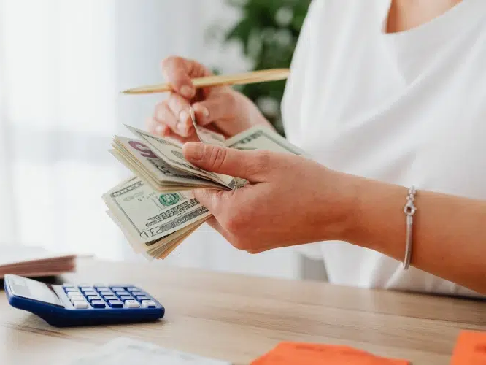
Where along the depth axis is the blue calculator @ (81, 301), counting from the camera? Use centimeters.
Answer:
58.5 cm.
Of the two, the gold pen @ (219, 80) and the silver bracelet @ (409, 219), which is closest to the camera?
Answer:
The silver bracelet.
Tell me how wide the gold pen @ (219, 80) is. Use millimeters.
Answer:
8 mm.
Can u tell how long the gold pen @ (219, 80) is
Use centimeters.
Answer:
14.8 cm.
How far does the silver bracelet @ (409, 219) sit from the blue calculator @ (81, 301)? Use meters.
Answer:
0.236 m.
